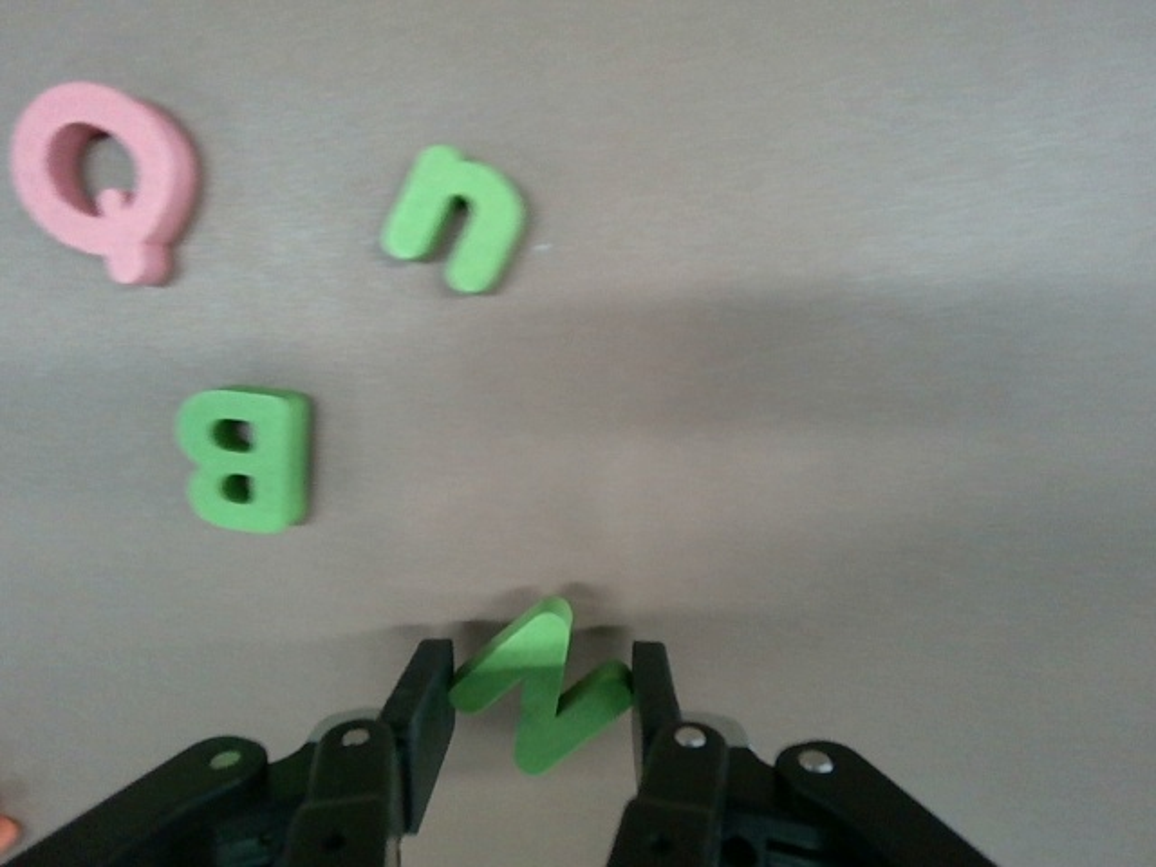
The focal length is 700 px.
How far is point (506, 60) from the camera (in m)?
0.143
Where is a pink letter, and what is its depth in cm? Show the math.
Position in the image: (134, 226)
Endpoints: (72, 246), (136, 100)
Size in the image = √((136 - 72)² + (246 - 100)²) = 159 px
True size ≈ 3.2 cm
Depth = focal length × true size / size in the image = 700 × 3.2 / 159 = 14.1 cm
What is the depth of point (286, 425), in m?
0.150
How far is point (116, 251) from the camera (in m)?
0.144
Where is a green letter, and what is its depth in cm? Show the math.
Position in the image: (242, 434)
Endpoints: (239, 529), (244, 387)
Size in the image = √((244 - 239)² + (529 - 387)²) = 142 px
True size ≈ 3.2 cm
Depth = focal length × true size / size in the image = 700 × 3.2 / 142 = 15.8 cm
